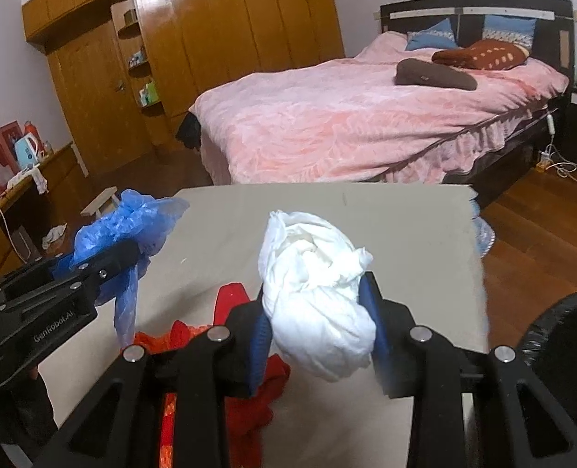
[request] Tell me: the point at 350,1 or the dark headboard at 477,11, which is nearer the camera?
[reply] The dark headboard at 477,11.
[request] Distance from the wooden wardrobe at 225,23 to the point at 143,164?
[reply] 180 centimetres.
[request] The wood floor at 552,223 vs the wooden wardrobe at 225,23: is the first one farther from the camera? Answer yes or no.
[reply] No.
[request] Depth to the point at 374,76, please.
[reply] 113 centimetres.
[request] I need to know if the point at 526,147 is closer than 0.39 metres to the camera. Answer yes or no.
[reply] No.
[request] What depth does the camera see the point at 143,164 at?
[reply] 291 centimetres.
